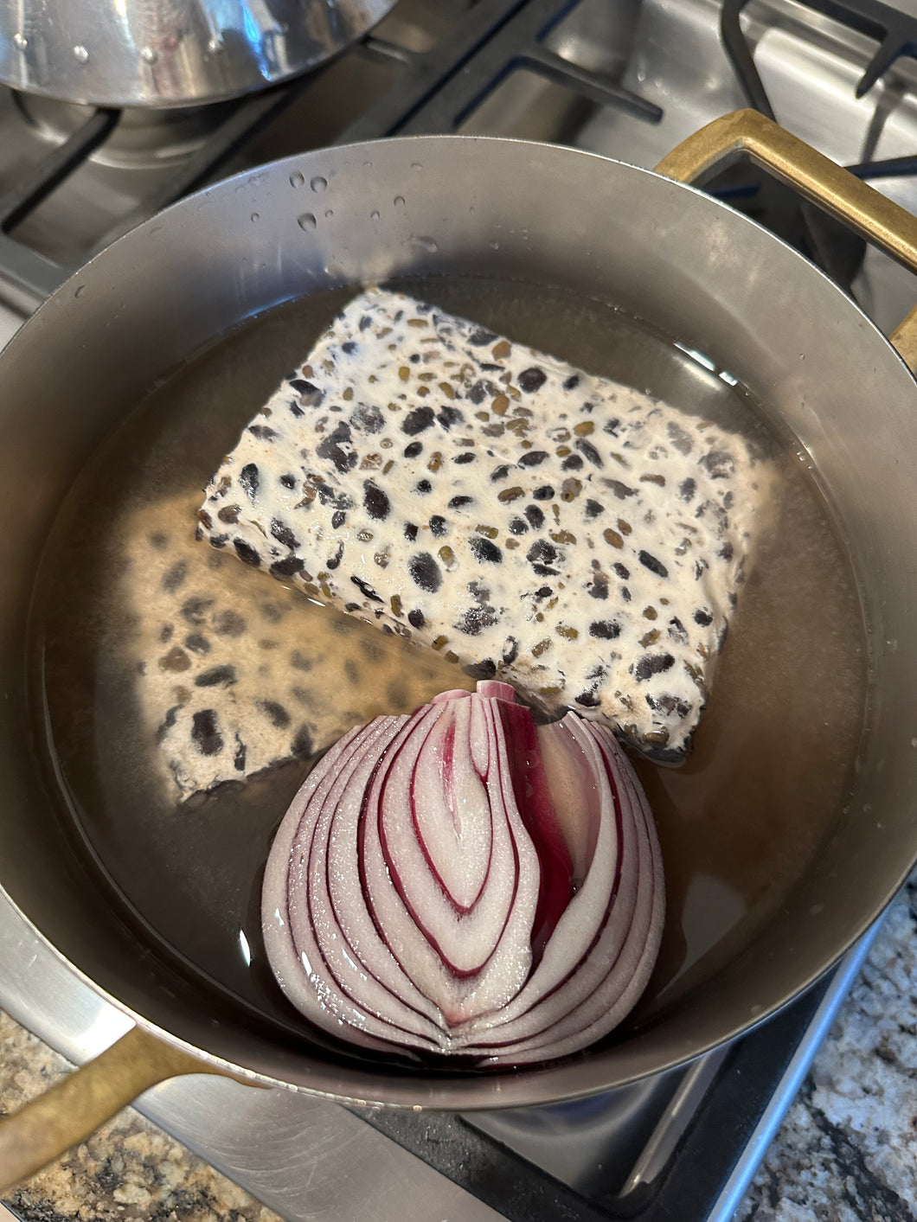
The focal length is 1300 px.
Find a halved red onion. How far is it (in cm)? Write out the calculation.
Position in the image: (467, 882)
Endpoints: (262, 911), (658, 857)
Span in pixels = sqrt((658 - 262)^2 + (911 - 857)^2) = 400 px
Physical span: about 8.5 cm
Distance = focal length * physical span / span in pixels = 1300 * 8.5 / 400 = 27.6 cm
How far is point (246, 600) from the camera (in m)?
0.32
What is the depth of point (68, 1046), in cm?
28.5
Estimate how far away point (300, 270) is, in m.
0.35
